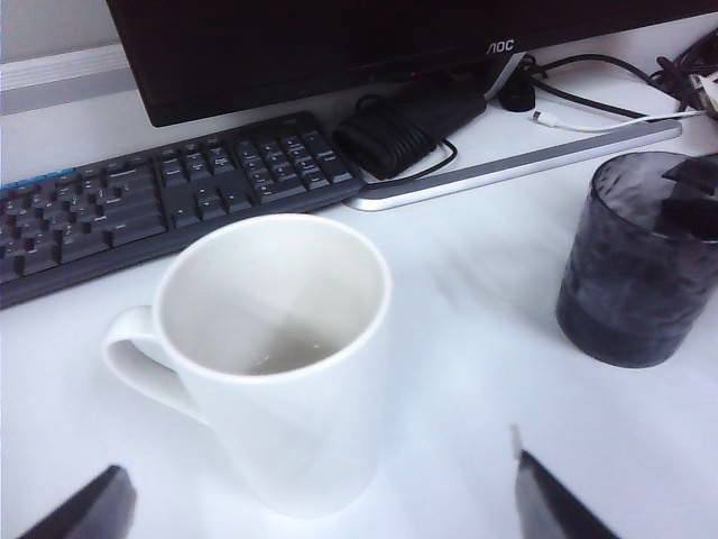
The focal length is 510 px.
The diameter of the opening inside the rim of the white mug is 7.8 centimeters.
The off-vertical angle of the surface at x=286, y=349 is 12°.
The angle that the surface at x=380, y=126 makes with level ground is 14°.
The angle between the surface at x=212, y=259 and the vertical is 8°.
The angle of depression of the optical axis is 44°.
